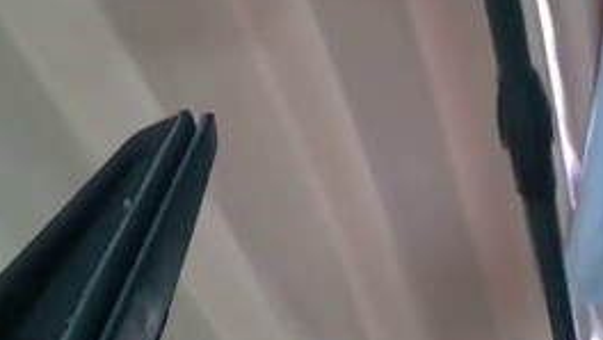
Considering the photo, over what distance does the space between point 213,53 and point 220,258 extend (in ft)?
0.885

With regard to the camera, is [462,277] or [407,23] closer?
[407,23]

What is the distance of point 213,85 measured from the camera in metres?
0.713

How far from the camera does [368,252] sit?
0.870 m

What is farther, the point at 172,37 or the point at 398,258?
the point at 398,258

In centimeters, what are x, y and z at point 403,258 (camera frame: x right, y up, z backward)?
(12.4, -10.7, -88.6)

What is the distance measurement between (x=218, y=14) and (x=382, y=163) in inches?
9.40

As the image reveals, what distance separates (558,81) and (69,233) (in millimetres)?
676

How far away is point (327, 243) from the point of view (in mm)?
857

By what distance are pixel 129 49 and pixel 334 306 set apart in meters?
0.415

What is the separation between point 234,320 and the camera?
0.929 metres

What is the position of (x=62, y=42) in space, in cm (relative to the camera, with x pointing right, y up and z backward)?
(-20.3, 11.2, -68.6)

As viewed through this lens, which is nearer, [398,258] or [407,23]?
[407,23]

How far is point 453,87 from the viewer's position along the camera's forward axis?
2.389ft

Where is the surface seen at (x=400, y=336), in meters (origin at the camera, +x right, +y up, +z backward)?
(0.133, -0.221, -0.979)

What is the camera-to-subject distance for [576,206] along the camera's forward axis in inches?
33.13

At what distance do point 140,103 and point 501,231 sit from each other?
0.436 meters

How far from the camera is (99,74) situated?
2.326 ft

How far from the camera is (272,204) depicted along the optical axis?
2.671 ft

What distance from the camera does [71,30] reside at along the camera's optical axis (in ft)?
2.236

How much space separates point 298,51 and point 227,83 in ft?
0.238
